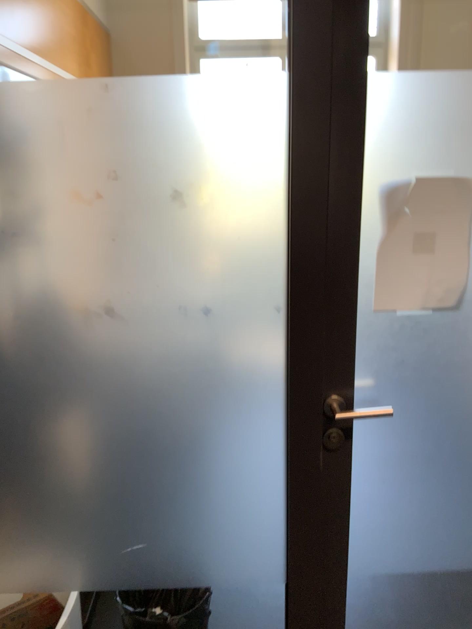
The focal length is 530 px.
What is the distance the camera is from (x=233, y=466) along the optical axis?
1303mm

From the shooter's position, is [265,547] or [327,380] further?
[265,547]

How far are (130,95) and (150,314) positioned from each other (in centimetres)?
46

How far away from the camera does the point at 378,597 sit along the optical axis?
76.3 inches

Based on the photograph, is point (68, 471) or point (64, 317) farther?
point (68, 471)

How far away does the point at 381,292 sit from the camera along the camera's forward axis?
1198 millimetres

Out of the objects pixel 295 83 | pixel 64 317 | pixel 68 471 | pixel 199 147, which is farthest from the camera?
pixel 68 471

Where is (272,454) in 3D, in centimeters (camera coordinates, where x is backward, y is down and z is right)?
(-129, 36, 9)

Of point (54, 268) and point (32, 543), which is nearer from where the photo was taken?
point (54, 268)

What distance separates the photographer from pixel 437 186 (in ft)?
3.72

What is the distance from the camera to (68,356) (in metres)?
1.21

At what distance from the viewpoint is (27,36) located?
8.66 ft

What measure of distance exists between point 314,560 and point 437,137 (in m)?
1.06

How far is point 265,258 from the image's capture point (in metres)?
1.15

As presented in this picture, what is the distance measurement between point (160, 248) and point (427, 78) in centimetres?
66

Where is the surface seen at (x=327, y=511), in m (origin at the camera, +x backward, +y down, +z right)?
(-1.31, 0.51, 0.23)

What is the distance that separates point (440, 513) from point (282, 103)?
3.51 ft

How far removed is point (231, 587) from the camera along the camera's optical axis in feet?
4.60

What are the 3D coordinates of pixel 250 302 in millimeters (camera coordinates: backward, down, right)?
(-1181, -12, 35)

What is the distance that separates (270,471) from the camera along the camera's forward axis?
131 cm

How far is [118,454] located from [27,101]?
81cm

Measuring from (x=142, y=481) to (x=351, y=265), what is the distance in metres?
0.73

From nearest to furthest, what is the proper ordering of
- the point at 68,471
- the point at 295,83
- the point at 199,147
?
the point at 295,83
the point at 199,147
the point at 68,471
